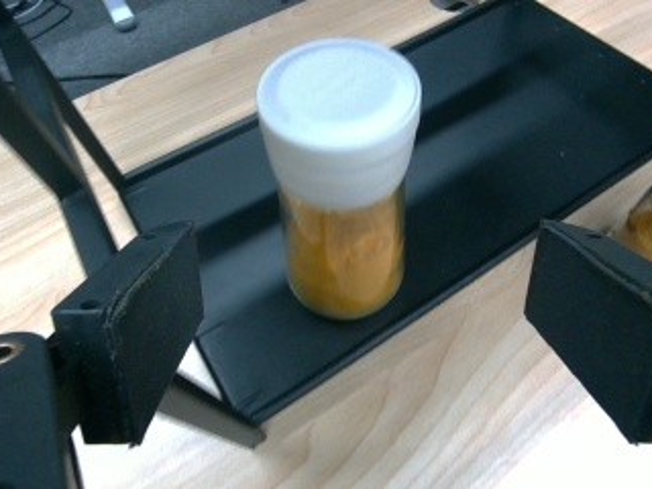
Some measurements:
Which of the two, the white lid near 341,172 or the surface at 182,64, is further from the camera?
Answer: the surface at 182,64
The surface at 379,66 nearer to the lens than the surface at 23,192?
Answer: yes
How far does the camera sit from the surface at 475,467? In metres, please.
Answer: approx. 0.226 metres
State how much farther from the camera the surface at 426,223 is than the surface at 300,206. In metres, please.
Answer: approx. 0.111 metres
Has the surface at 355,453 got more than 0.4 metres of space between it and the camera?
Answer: no
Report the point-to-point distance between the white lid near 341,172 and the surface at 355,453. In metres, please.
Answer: approx. 0.150 metres
